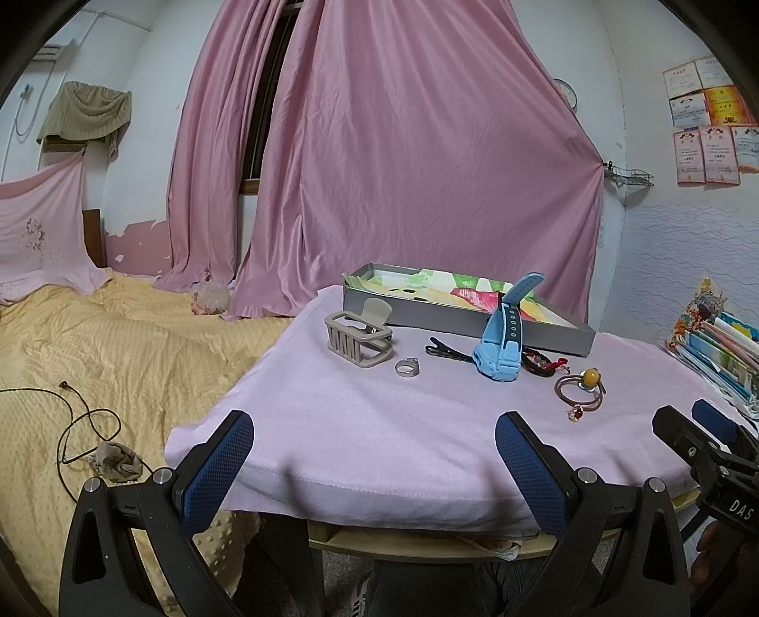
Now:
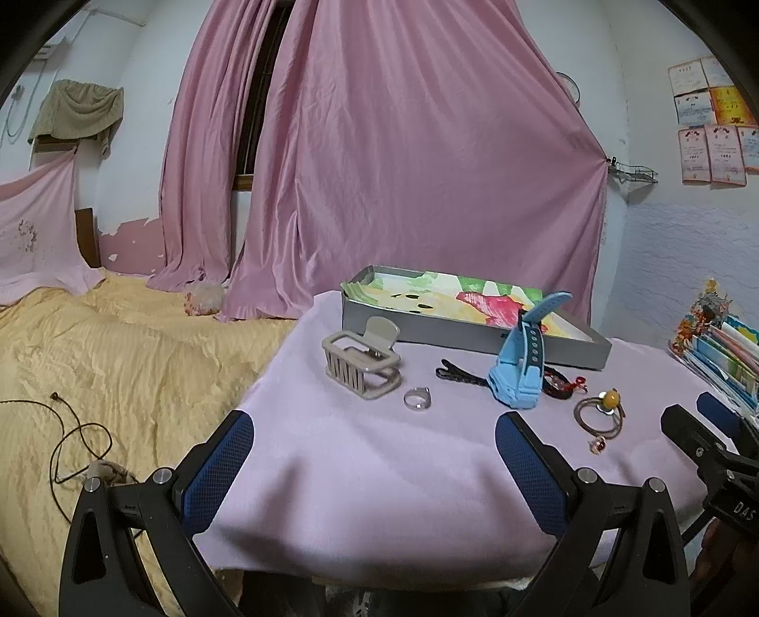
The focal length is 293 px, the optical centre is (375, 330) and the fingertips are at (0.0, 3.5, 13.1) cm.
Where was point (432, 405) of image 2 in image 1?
[420, 373]
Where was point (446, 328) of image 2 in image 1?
[436, 312]
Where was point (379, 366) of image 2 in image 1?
[374, 336]
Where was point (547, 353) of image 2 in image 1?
[531, 338]
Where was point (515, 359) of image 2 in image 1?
[497, 339]
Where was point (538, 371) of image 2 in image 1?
[516, 346]
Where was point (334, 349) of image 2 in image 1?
[335, 324]
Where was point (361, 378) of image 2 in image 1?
[358, 348]
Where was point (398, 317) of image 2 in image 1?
[392, 301]
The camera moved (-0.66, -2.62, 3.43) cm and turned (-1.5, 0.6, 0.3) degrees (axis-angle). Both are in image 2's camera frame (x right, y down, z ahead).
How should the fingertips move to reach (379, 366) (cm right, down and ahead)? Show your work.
Same point in image 1: (374, 336)
Lens distortion: small
Without the rotation = (374, 336) rotated by (1.5, -0.6, -0.3) degrees = (371, 328)
Disparity in y = 328 - 366 = -38 px
Pixels from centre = 328 - 330 = -2 px
Depth = (focal length · move down - pixels from centre · move ahead) / disparity = (293 · (-2.62) - (-2) · 3.43) / (-38) = (-767.66 - (-6.86)) / (-38) = -760.8 / (-38) = 20.0 cm
Right of the camera = (x - centre x) · depth / focal length = (379 - 375) · 20.0 / 293 = 0.3 cm
Down from the camera = (y - centre y) · depth / focal length = (366 - 330) · 20.0 / 293 = 2.5 cm
From the fingertips = (right, down, depth) - fingertips = (0.3, 2.5, 20.0) - (0.0, 3.5, 13.1) = (0.3, -1.0, 6.9) cm
Would the fingertips close on that exact spot? no
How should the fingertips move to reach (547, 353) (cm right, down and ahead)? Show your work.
Same point in image 1: (531, 338)
Lens distortion: too large to triangulate
Depth ≈ 29.3 cm
Right of the camera ≈ 19.7 cm
Down from the camera ≈ 2.6 cm
From the fingertips = (right, down, depth) - fingertips = (19.7, 2.6, 29.3) - (0.0, 3.5, 13.1) = (19.7, -0.9, 16.2) cm
Would the fingertips close on that exact spot? no
